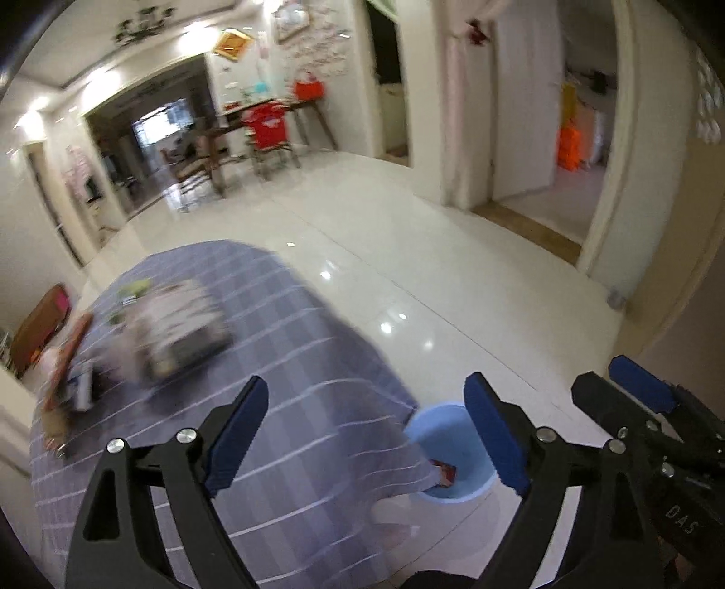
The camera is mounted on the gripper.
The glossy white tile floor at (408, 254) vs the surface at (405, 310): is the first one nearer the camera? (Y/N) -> N.
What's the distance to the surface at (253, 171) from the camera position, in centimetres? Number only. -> 285.7
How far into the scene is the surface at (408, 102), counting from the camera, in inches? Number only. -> 53.4
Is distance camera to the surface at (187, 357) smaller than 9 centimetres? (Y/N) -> N.
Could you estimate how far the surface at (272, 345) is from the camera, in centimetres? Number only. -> 21.4
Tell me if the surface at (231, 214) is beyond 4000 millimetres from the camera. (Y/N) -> N.
